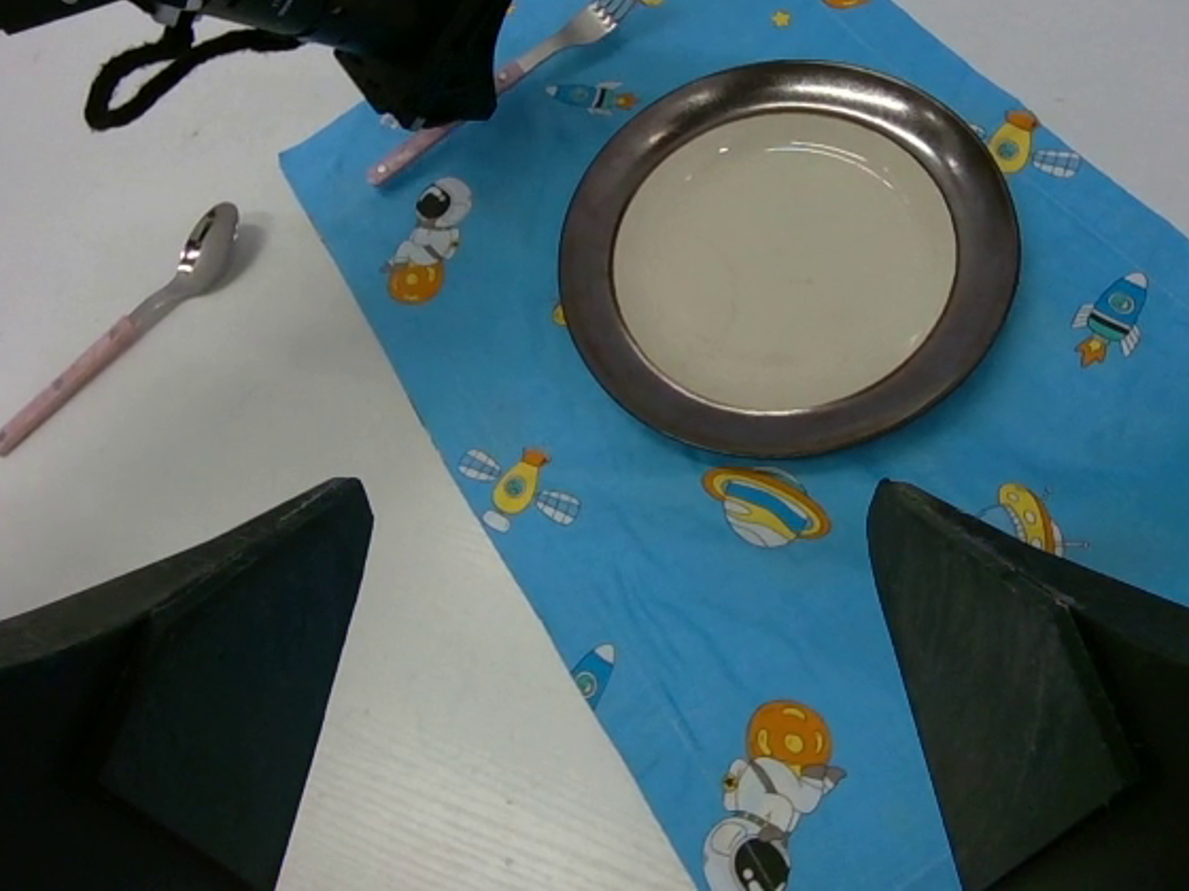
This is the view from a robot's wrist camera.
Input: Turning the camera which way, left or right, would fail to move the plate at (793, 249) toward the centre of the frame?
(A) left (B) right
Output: A
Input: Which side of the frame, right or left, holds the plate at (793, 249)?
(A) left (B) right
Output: B
